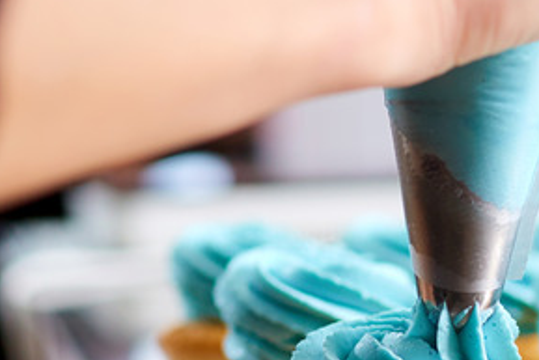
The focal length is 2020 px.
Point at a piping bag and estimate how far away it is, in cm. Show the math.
Pixel: (482, 165)
Endpoints: (433, 303), (523, 45)
Size in pixels = sqrt((523 - 433)^2 + (303 - 45)^2) = 273 px
True size ≈ 6.6 cm
Depth = focal length * true size / size in pixels = 2020 * 6.6 / 273 = 48.8 cm
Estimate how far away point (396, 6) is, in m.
0.41
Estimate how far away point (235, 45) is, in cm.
39.1
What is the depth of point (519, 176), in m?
0.49
